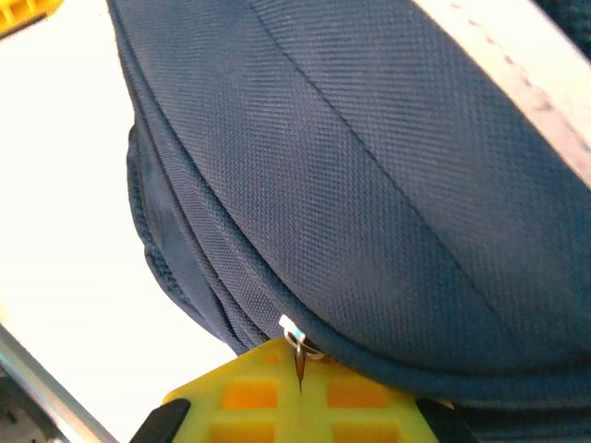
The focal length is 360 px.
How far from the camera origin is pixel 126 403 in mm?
273

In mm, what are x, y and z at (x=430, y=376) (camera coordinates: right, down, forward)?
(24, 27, 64)

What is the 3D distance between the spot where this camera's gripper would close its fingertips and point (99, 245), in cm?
25.6

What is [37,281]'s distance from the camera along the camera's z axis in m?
0.319

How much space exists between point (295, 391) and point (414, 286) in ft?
0.094

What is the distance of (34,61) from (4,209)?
143 millimetres

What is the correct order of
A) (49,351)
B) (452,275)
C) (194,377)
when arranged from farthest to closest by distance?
1. (49,351)
2. (194,377)
3. (452,275)

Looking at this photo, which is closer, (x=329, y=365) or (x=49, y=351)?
(x=329, y=365)

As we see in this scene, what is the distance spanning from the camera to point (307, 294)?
0.074 metres

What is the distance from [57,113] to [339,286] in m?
0.351

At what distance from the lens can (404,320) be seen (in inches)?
2.58

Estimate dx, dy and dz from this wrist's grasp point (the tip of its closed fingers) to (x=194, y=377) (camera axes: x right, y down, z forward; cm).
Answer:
(-7.3, 7.1, 15.7)

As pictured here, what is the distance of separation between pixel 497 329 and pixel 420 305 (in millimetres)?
13

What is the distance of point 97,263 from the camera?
291mm

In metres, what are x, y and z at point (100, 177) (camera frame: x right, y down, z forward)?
(-0.161, -0.039, 0.295)

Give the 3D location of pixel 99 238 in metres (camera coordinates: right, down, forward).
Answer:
(-0.160, 0.011, 0.291)

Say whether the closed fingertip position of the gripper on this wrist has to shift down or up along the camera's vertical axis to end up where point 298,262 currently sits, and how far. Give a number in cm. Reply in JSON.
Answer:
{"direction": "up", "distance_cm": 2.7}

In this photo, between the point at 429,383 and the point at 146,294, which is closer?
the point at 429,383

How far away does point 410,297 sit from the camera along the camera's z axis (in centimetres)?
6.5

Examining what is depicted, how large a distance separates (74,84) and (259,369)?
0.339 m

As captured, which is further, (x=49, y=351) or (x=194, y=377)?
(x=49, y=351)

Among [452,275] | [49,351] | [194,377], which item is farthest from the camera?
[49,351]

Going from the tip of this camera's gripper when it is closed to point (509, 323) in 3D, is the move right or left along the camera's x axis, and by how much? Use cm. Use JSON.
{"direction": "right", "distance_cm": 3.4}

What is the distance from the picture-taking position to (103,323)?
285mm

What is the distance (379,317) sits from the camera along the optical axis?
6.7 centimetres

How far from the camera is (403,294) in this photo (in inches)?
2.57
